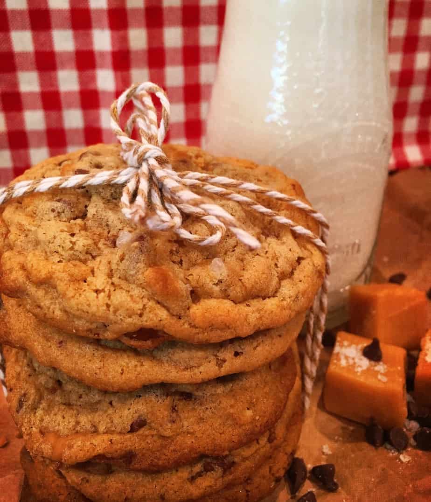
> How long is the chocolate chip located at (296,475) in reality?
1.1 cm
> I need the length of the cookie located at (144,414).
7.1 cm
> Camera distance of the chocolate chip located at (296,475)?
25.0 cm
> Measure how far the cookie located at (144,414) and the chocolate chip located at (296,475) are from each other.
5.6 cm
